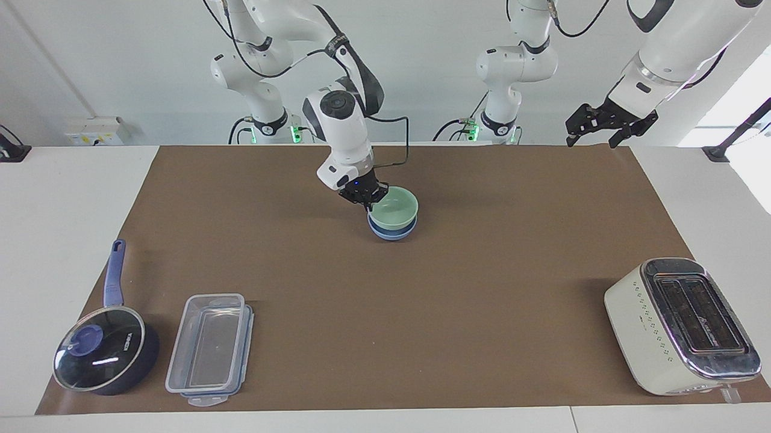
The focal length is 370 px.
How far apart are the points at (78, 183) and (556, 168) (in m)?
1.49
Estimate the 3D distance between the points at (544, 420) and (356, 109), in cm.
74.6
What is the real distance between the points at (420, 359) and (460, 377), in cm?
9.5
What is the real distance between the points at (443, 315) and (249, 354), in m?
0.46
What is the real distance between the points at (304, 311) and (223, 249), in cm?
29.6
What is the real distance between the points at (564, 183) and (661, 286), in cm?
46.4
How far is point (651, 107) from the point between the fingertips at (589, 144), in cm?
20.9
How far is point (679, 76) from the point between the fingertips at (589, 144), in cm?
22.7
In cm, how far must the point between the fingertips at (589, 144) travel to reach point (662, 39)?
25.5
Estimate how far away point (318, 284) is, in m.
0.95
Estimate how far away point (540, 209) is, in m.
1.10
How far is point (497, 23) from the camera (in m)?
1.55
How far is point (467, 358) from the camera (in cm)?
84.9
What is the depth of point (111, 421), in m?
0.76
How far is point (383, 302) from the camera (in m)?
0.92
